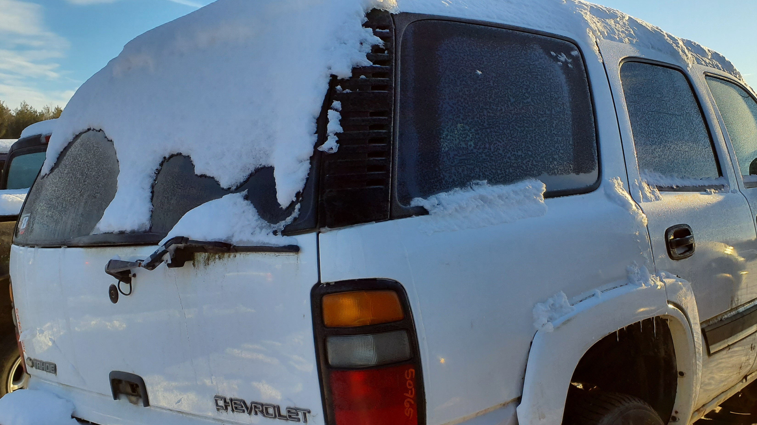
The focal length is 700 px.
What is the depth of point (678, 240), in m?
2.24
